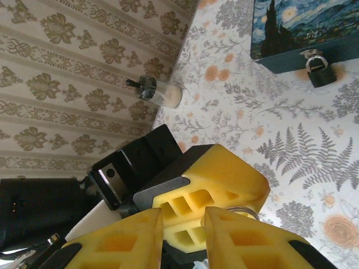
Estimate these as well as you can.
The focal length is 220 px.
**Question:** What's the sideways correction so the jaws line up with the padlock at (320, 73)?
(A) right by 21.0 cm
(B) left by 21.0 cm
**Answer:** (A) right by 21.0 cm

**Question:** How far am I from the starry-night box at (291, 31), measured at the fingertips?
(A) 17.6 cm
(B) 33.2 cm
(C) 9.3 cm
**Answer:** (B) 33.2 cm

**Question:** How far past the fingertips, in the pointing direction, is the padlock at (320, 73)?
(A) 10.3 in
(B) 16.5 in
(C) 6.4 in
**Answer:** (A) 10.3 in

